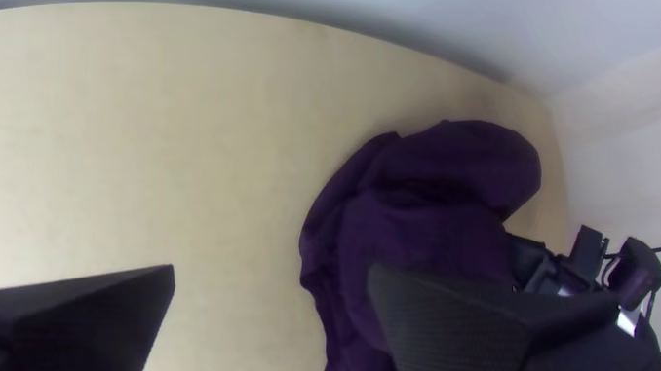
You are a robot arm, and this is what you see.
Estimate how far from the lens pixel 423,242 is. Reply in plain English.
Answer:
From the viewpoint of this photo, pixel 423,242 is 25.1 centimetres away.
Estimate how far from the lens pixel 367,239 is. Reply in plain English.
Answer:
From the viewpoint of this photo, pixel 367,239 is 27.2 centimetres away.
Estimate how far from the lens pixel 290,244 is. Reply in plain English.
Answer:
From the viewpoint of this photo, pixel 290,244 is 29.0 centimetres away.
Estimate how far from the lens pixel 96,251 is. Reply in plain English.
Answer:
From the viewpoint of this photo, pixel 96,251 is 20.9 centimetres away.
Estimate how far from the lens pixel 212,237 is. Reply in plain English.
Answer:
From the viewpoint of this photo, pixel 212,237 is 25.8 centimetres away.
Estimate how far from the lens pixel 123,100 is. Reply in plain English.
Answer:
From the viewpoint of this photo, pixel 123,100 is 24.0 centimetres away.
